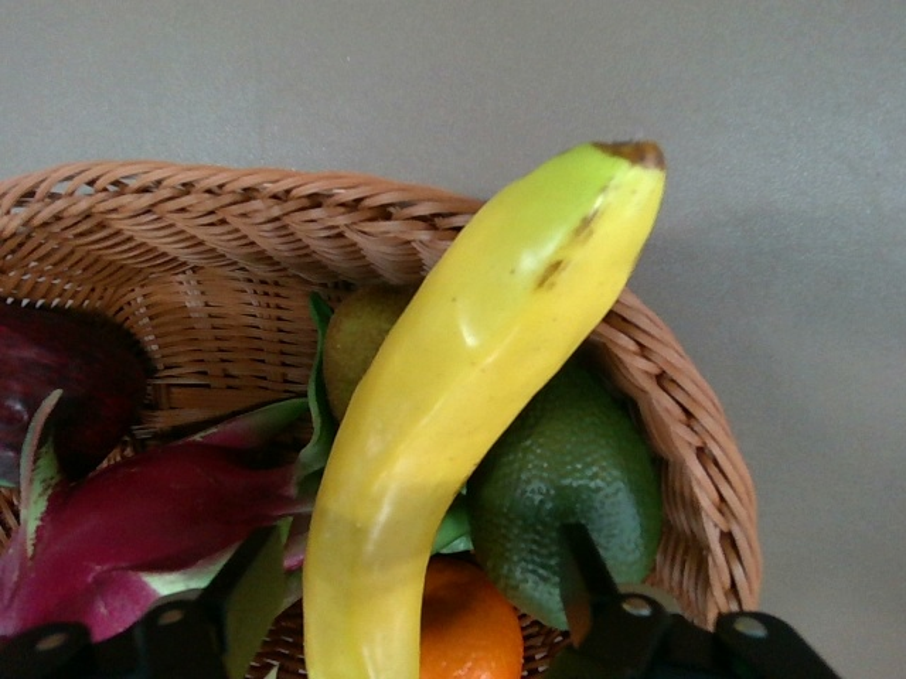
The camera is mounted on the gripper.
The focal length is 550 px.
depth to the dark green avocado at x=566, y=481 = 16.1 centimetres.
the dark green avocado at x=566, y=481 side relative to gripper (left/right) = Right.
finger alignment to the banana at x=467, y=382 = Right: 1.3 centimetres and up: 5.4 centimetres.
